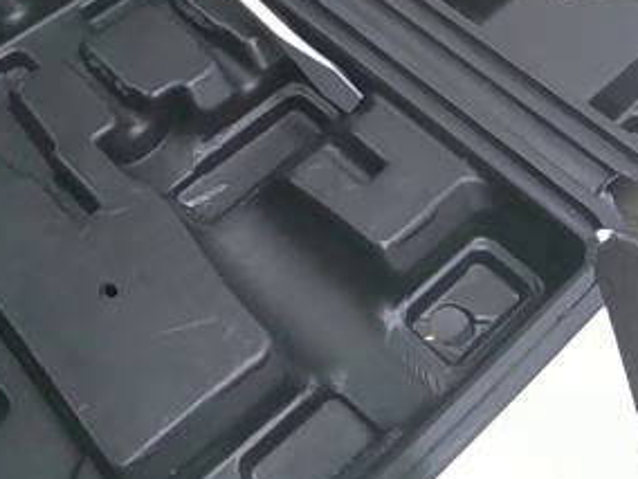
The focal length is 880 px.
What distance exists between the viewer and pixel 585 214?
0.590ft

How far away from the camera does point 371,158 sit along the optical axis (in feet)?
0.627

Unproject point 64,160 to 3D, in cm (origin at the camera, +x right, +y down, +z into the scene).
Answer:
(-5.6, -1.7, 18.8)

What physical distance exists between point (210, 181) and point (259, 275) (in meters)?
0.028

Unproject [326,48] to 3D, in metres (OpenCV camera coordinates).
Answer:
(0.001, -0.044, 0.204)

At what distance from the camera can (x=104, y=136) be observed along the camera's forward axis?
0.193m

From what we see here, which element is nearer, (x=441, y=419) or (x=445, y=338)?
(x=441, y=419)

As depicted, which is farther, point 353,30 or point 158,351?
point 353,30

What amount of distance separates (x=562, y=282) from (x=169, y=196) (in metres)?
0.084

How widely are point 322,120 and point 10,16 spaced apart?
8.5 centimetres

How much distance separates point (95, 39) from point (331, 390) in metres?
0.100

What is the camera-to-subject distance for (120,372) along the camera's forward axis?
165 millimetres

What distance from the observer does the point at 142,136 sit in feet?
0.646

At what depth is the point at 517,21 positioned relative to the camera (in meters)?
0.206

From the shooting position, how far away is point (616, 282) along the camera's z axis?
0.100 m

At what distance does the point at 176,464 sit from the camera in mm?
161

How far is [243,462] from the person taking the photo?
16.4 centimetres

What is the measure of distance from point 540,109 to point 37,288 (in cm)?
11.1

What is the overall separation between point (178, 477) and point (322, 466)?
0.027 metres

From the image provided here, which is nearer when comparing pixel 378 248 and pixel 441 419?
pixel 441 419

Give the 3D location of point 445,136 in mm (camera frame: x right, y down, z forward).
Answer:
(26, -22, 192)
